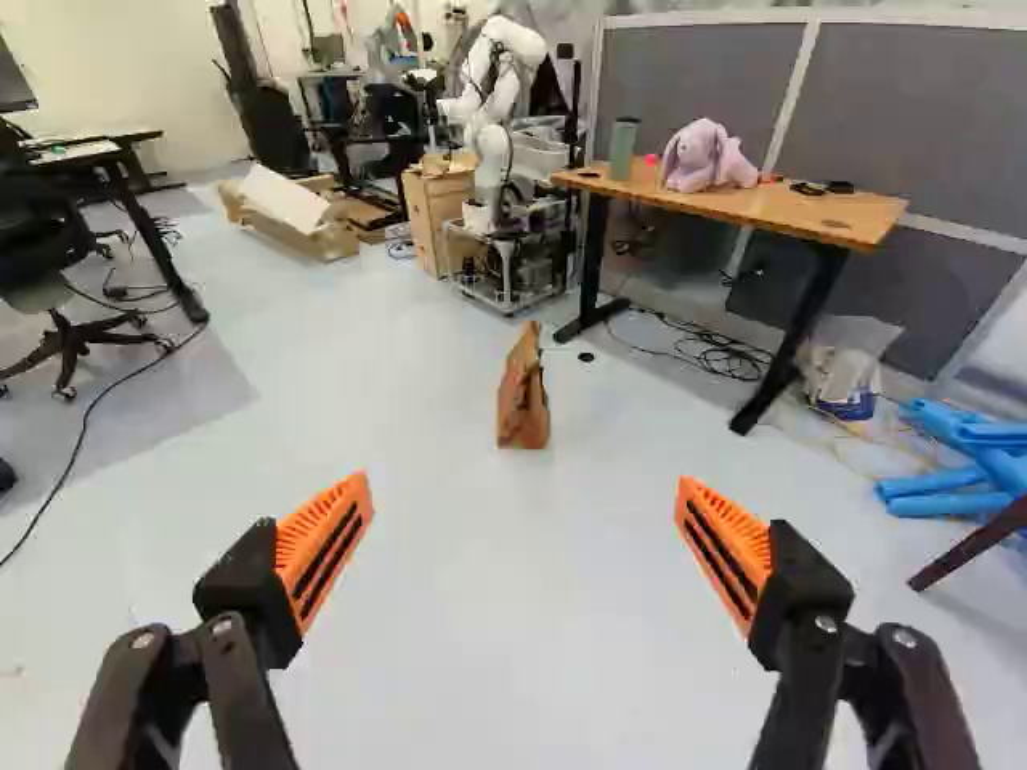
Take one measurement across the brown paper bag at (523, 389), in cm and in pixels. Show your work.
Real size ≈ 43.0 cm
Endpoints: (523, 329), (523, 448)
Apparent size = 448 - 329 = 119 px
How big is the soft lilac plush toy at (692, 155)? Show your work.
Real size ≈ 23.7 cm
Endpoints: (663, 158), (741, 151)
Apparent size = sqrt((741 - 663)^2 + (158 - 151)^2) = 78 px
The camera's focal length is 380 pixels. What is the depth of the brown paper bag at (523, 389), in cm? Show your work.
Distance = focal length * real size / apparent size = 380 * 43.0 / 119 = 137.3 cm
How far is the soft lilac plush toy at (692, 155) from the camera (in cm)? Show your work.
Distance = focal length * real size / apparent size = 380 * 23.7 / 78 = 115.5 cm
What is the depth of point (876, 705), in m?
0.099
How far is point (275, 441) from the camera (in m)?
1.352
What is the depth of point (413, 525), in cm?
110.5
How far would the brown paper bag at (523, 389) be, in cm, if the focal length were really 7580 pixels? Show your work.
Distance = focal length * real size / apparent size = 7580 * 43.0 / 119 = 2739.0 cm
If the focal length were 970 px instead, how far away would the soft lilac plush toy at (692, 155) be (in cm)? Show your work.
Distance = focal length * real size / apparent size = 970 * 23.7 / 78 = 294.7 cm
